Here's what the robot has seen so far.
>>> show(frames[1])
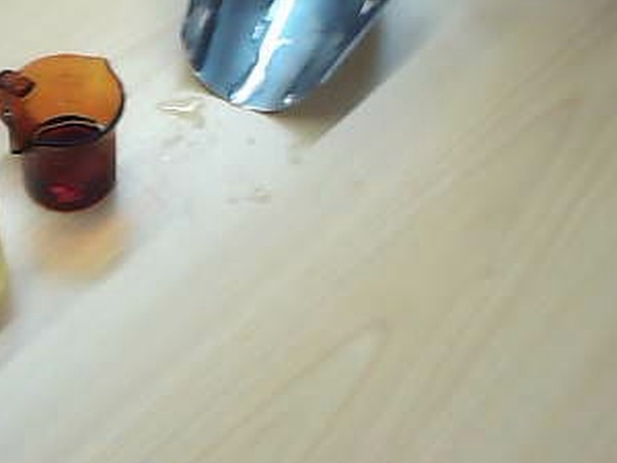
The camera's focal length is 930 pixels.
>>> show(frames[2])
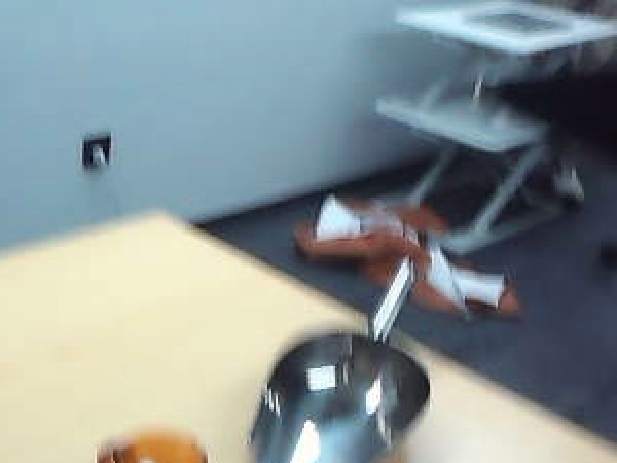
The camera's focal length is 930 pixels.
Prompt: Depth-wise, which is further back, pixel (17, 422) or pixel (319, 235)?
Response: pixel (319, 235)

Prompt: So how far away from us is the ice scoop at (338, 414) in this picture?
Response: approximately 724 millimetres

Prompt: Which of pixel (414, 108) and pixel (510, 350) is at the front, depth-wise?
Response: pixel (510, 350)

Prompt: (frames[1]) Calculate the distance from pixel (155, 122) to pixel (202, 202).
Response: approximately 59 millimetres

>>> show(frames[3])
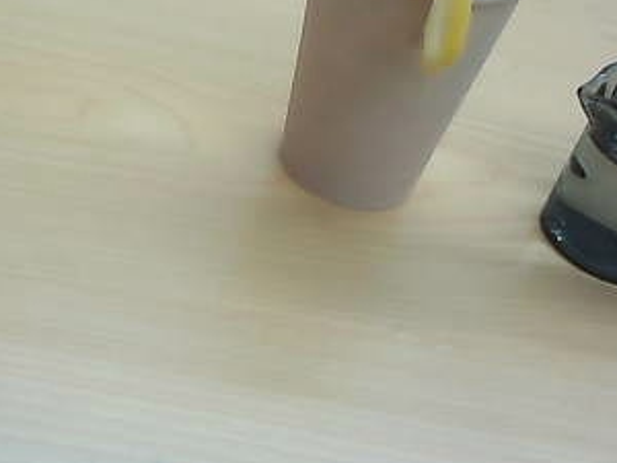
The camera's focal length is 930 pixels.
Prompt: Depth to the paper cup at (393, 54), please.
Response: approximately 286 millimetres

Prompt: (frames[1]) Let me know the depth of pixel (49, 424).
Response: approximately 412 millimetres

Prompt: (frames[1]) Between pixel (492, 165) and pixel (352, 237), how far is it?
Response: approximately 96 millimetres

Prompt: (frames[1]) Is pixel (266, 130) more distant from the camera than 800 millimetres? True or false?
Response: false

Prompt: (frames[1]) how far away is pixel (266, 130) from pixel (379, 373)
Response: approximately 151 millimetres

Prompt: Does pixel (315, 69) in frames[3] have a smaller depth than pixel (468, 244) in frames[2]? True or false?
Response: true

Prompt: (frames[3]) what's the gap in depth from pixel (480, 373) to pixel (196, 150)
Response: approximately 46 millimetres

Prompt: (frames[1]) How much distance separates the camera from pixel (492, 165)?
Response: approximately 529 millimetres

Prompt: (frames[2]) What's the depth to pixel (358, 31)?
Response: approximately 2935 millimetres

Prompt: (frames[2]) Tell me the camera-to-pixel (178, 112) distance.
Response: approximately 2527 millimetres

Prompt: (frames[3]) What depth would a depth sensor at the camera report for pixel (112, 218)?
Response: approximately 301 millimetres

